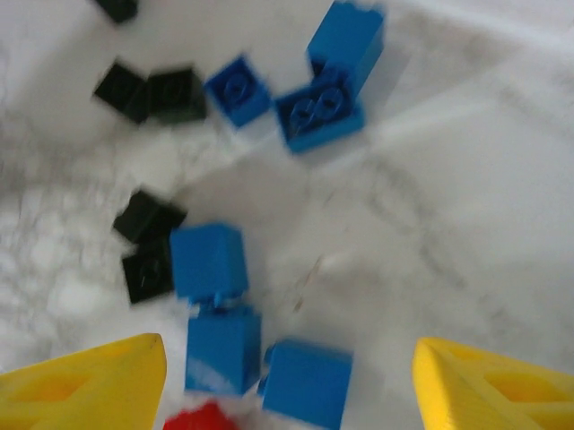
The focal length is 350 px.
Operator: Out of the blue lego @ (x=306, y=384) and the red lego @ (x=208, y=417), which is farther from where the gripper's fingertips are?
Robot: The red lego.
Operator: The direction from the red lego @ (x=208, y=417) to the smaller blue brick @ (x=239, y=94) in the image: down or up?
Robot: Up.
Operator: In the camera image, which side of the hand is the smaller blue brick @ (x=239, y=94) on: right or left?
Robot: Left.
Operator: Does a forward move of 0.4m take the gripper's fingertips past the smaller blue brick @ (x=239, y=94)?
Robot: Yes.
